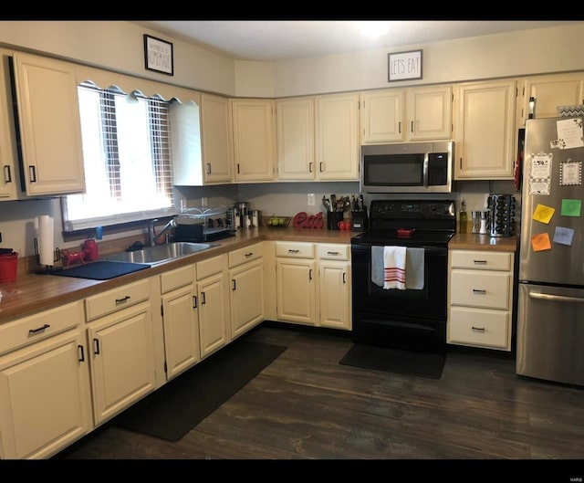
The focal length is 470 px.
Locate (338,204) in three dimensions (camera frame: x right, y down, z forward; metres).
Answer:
(0.42, -0.33, 4.31)

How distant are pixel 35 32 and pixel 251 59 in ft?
6.65

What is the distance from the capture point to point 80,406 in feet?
7.72

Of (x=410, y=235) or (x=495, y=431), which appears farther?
(x=410, y=235)

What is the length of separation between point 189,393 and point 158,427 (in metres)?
0.43

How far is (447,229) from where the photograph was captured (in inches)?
154

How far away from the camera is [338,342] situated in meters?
3.89

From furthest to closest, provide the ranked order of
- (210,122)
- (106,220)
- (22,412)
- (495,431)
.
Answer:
(210,122) > (106,220) > (495,431) > (22,412)

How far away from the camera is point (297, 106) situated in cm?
418

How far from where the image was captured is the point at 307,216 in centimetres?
445

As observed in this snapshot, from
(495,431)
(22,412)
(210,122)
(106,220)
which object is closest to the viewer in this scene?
(22,412)

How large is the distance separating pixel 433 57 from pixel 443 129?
0.55 meters

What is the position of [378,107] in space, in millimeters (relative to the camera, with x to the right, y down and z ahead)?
(707, -1100, 3879)

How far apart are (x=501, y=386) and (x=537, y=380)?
269mm

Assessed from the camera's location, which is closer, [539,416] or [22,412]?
[22,412]

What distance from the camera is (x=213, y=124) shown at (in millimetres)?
3984

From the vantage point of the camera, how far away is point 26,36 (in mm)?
2338

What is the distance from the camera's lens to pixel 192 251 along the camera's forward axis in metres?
3.54

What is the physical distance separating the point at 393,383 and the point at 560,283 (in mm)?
1226

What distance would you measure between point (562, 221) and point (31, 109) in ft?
10.1

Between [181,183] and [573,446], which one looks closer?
[573,446]

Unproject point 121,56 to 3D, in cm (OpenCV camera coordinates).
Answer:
(-106, -115, 293)

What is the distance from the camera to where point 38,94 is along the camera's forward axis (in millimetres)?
2459
